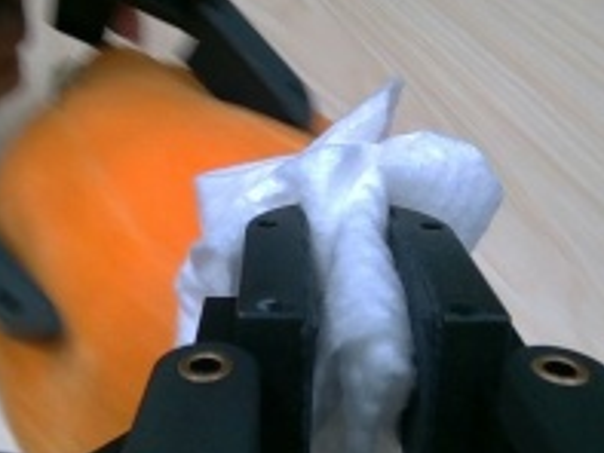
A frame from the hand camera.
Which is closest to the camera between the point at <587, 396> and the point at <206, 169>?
The point at <587, 396>
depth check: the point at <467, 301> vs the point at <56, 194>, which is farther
The point at <56, 194>
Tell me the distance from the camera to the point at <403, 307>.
About 84 millimeters
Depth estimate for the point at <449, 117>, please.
About 302 millimeters
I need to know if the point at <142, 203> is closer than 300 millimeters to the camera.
Yep
